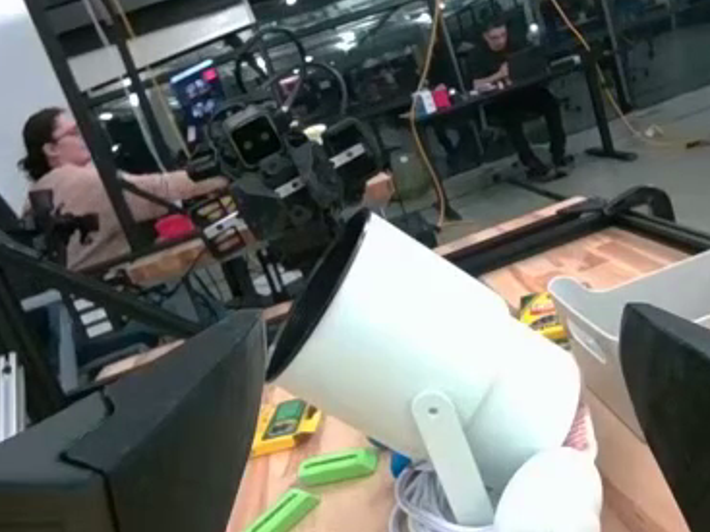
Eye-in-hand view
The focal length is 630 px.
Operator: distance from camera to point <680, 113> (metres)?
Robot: 4.57 m.
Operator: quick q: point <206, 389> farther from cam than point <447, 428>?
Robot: No.
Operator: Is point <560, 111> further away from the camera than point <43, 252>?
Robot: Yes.
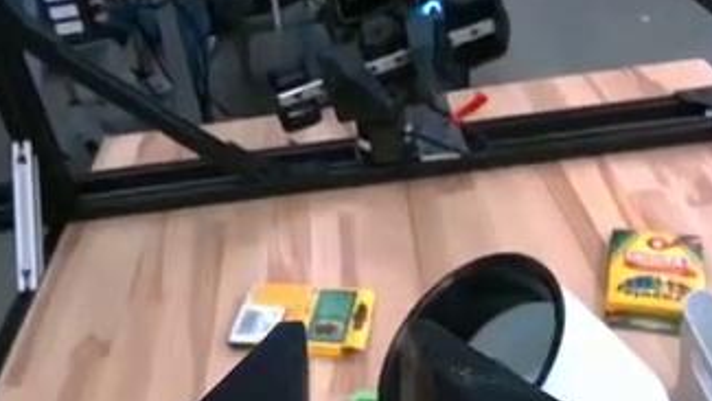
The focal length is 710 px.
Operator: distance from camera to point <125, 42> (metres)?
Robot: 1.85 m.
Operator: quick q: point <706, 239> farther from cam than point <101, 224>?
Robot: No.
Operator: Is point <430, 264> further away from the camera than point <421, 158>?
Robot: No.
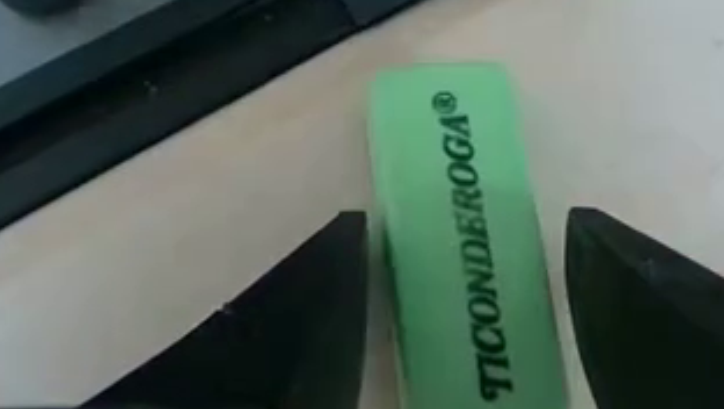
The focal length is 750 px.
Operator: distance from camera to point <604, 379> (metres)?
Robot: 0.09 m.
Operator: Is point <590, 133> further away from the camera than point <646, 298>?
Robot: Yes.
